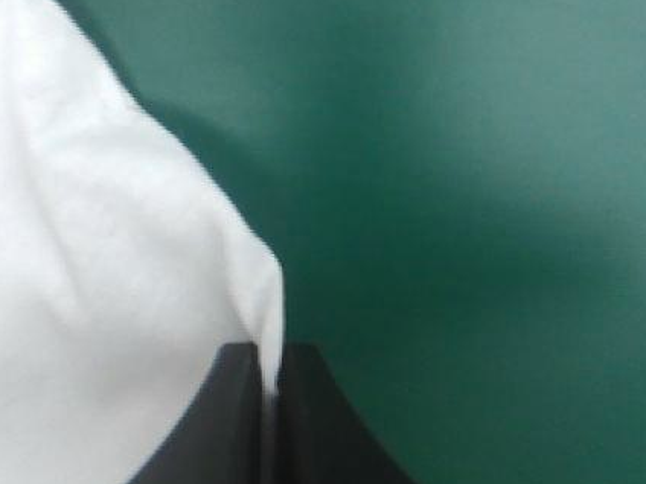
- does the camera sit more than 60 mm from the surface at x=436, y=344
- yes
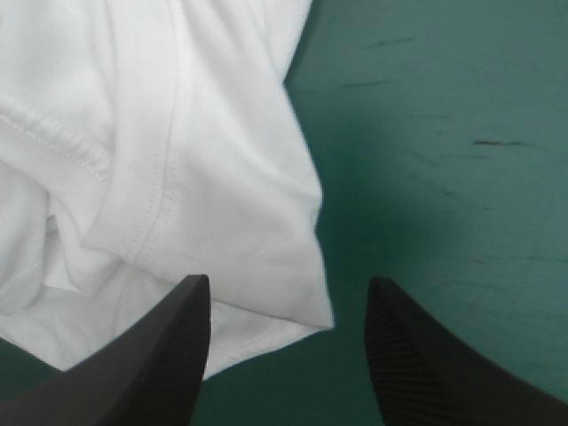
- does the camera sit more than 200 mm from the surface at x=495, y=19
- no
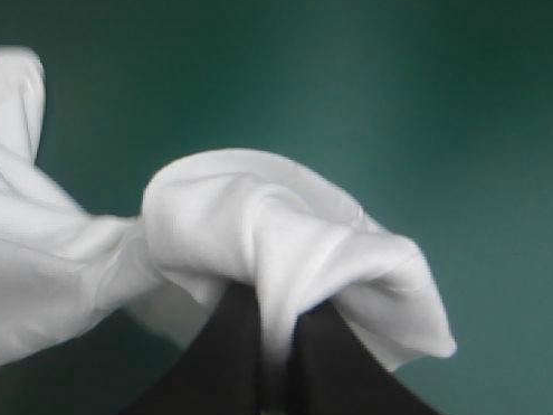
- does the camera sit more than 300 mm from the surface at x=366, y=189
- yes
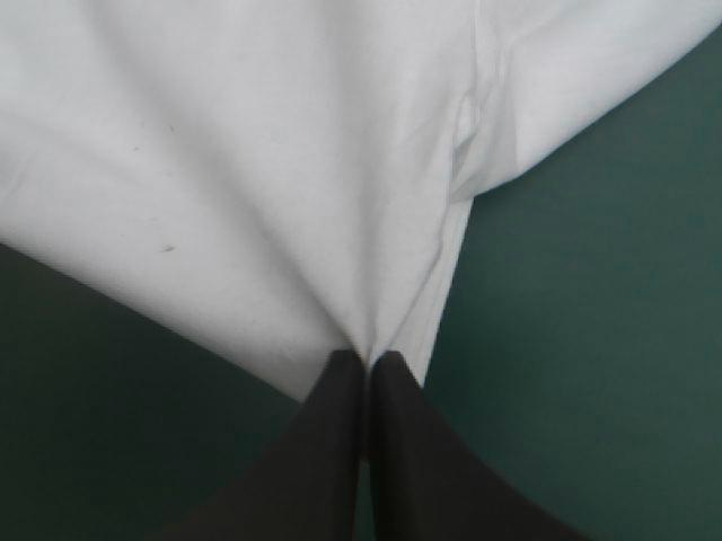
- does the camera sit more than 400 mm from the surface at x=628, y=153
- no
